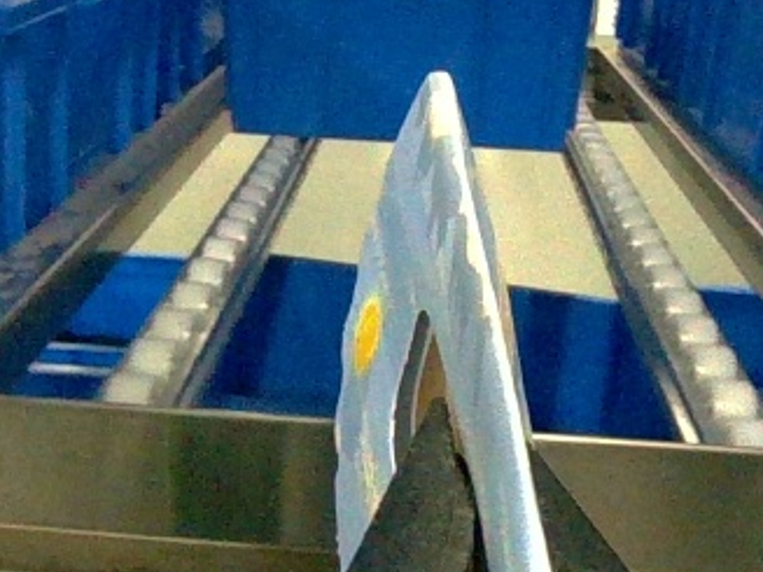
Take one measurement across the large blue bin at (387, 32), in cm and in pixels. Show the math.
Actual size ~ 31.3 cm
Edges: (230, 24), (584, 44)
Size in the image = sqrt((584 - 230)**2 + (44 - 24)**2) = 355 px
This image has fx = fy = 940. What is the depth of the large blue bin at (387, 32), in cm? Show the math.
Distance from the camera = focal length * actual size / size in the image = 940 * 31.3 / 355 = 82.9 cm
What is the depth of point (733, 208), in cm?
68.0
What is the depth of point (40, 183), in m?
0.58
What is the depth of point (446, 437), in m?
0.09
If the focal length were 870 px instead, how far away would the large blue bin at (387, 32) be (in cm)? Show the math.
Distance from the camera = focal length * actual size / size in the image = 870 * 31.3 / 355 = 76.7 cm
